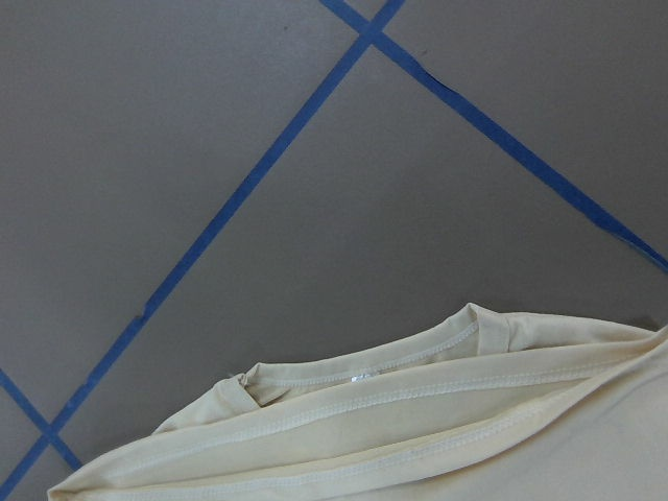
What is the distance between point (530, 29) and point (600, 115), measured point to point, in mm? Format: JSON Answer: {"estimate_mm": 69}
Looking at this photo, what's the depth of point (600, 115), in mm? Format: JSON Answer: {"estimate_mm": 292}
What's the z-distance of point (152, 307) from the camera, in mm? Format: JSON Answer: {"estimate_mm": 363}
Work out how far point (319, 424) is from the camera's viewpoint. Use mm. Format: JSON Answer: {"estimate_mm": 324}
How long would a straight line from point (319, 424) to point (152, 307) be, in mm? Format: JSON Answer: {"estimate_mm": 152}
How far are point (245, 418) and point (425, 227) from each other, in mm? Format: JSON Answer: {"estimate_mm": 180}
